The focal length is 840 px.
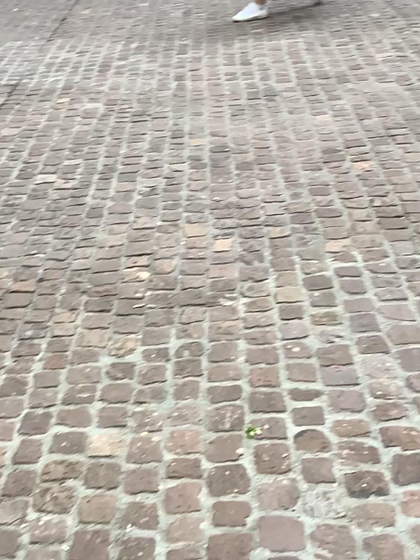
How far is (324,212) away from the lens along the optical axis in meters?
3.38

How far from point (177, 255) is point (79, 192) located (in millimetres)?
826

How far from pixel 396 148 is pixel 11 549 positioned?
8.94 feet

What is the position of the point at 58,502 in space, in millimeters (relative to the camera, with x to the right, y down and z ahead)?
(-365, 537, 2034)

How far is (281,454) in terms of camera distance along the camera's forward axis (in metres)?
2.14

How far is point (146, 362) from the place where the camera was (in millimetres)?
2542

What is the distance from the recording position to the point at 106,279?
301 centimetres

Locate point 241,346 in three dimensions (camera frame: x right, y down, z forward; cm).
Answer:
(9, 20, 258)

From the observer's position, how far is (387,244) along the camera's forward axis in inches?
122

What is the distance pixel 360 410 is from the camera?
7.45 ft

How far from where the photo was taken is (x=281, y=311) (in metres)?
2.74

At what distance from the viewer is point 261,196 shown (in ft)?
11.7

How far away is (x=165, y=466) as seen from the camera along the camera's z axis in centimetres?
213

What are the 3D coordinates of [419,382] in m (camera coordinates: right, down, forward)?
(0.57, 0.28, 2.36)
